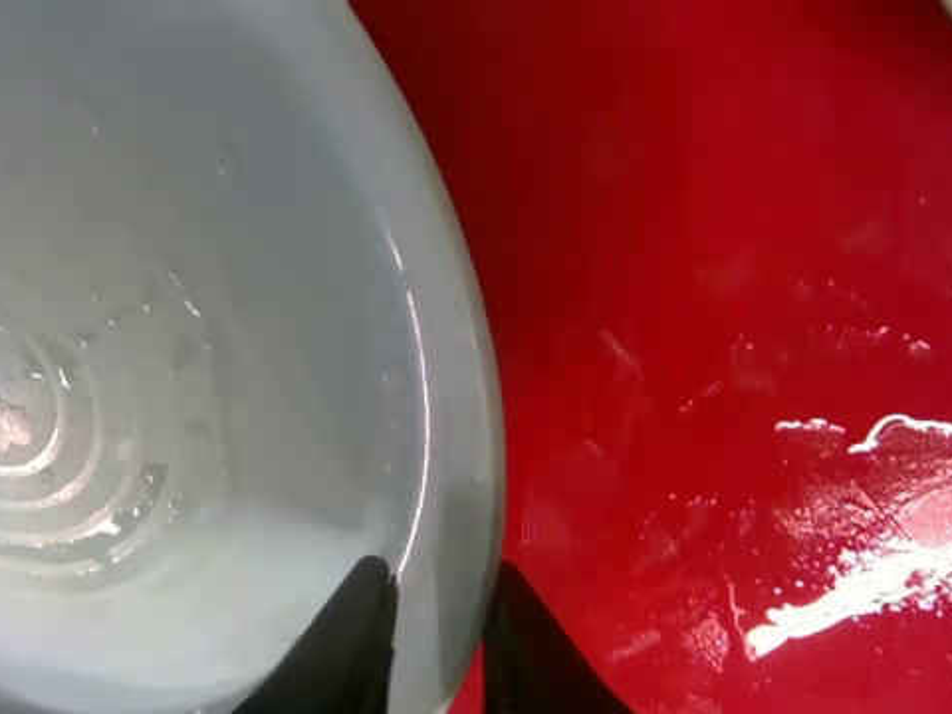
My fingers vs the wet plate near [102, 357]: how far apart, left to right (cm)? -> Left: 5.6 centimetres
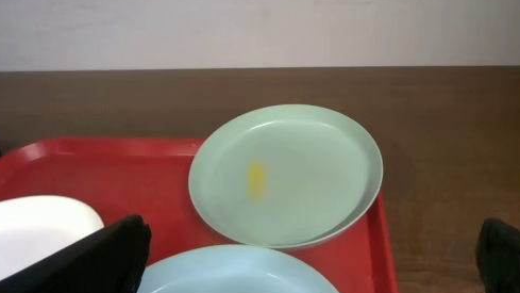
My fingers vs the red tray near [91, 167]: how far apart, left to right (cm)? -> Left: 24.6 centimetres
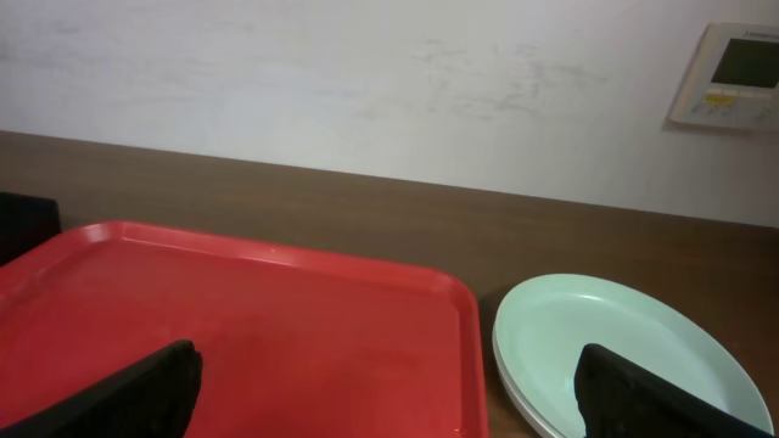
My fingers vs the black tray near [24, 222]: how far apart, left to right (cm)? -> Left: 34.2 centimetres
